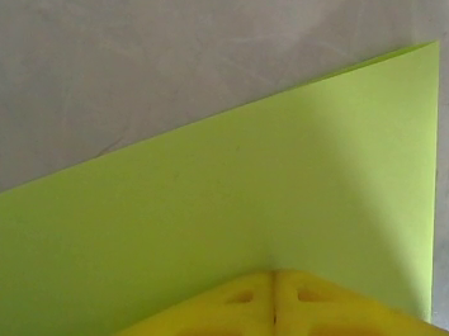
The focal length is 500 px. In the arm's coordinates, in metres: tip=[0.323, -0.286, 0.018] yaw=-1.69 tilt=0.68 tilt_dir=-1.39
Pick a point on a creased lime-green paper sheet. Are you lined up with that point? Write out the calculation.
Creased lime-green paper sheet: pixel (308, 178)
Where the gripper would land, going straight down: (269, 294)
Gap right in the picture ≈ 0.009 m
Gap up in the picture ≈ 0.021 m
Picture right, in the arm's axes = (cos(yaw), sin(yaw)) = (cos(-1.69), sin(-1.69)) = (-0.119, -0.993)
Picture up, in the arm's axes = (-sin(yaw), cos(yaw)) = (0.993, -0.119)
Move = gap right × picture right + gap up × picture up = 0.009 × (-0.119, -0.993) + 0.021 × (0.993, -0.119) = (0.020, -0.011) m
New position = tip + move = (0.323, -0.286) + (0.020, -0.011) = (0.343, -0.297) m
Distance to move = √(0.020² + (-0.011)²) = 0.023 m
Lined up (within 0.02 m)? 0.023 ≥ 0.02, so no
